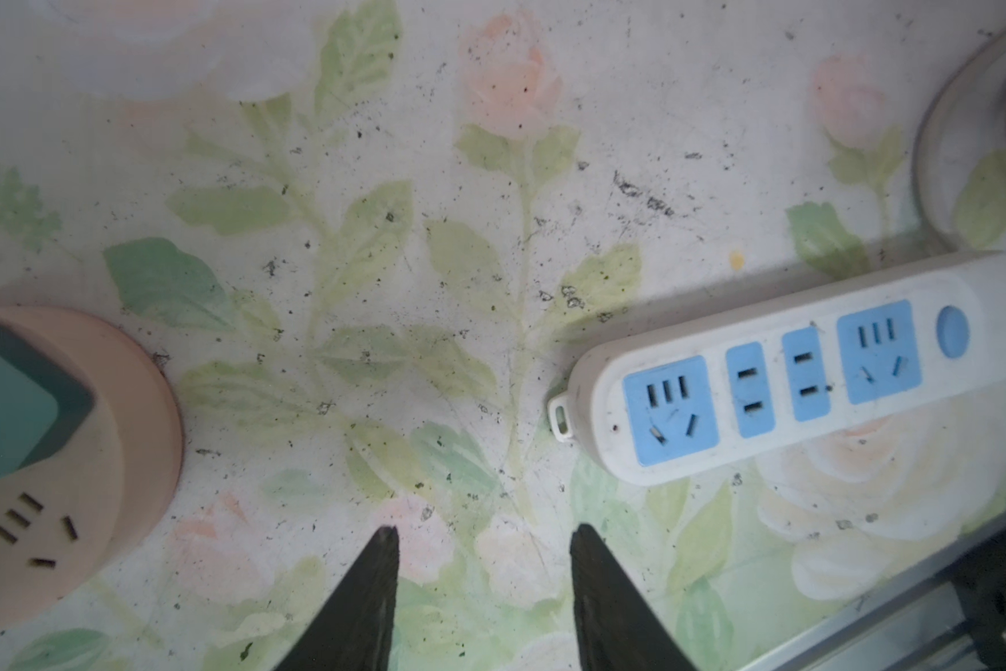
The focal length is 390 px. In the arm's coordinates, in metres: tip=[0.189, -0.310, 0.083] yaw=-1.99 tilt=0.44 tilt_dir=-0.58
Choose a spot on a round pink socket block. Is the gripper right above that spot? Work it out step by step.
Round pink socket block: at (69, 475)
Spot straight below the gripper: (476, 449)
Gap right in the picture: about -0.134 m
Gap up in the picture: about 0.006 m, ignoring height (the point only appears below the landing spot because of the viewpoint)
Picture right, in the arm's axes = (cos(yaw), sin(yaw)) = (cos(-1.99), sin(-1.99)) = (-0.407, -0.913)
Picture up, in the arm's axes = (-sin(yaw), cos(yaw)) = (0.913, -0.407)
Move = gap right * picture right + gap up * picture up = -0.134 * (-0.407, -0.913) + 0.006 * (0.913, -0.407) = (0.060, 0.120) m
Target = tip + move = (0.189, -0.310) + (0.060, 0.120) = (0.249, -0.190) m
Length of the move = sqrt(0.060^2 + 0.120^2) = 0.134 m
Lined up (within 0.02 m)? 0.134 >= 0.02, so no
